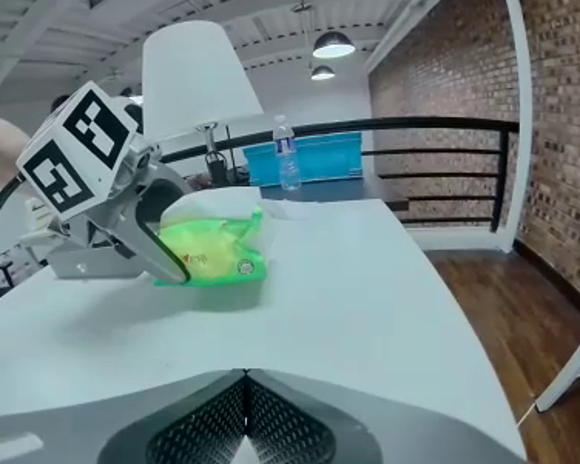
[request] How far apart are the spot at (394,347) and the spot at (196,329) in real space, point to point? A rough figure will do. Reply in plain English.
[reply] They're about 18 cm apart.
[request] How far apart are the spot at (276,287) and the spot at (326,91) in real space, point to point? A rough figure will do. Reply in plain English.
[reply] They're about 579 cm apart.
[request] How far apart are the spot at (170,347) and the spot at (360,164) in real space, point to point? A rough figure will do. Reply in plain English.
[reply] They're about 77 cm apart.
[request] Tell me if the spot at (295,54) is beyond 300 cm from the camera. Reply YES or NO.
[reply] YES
[request] Compute the depth of the spot at (326,91) in camera coordinates. A rough figure will do. Reply in plain English.
[reply] The depth is 499 cm.
[request] Between the spot at (360,164) and the spot at (170,347), which is further from where the shot was taken? Reply in plain English.
[reply] The spot at (360,164).
[request] Does the spot at (196,329) lie farther from the camera than the spot at (276,287)? Reply YES or NO.
[reply] NO
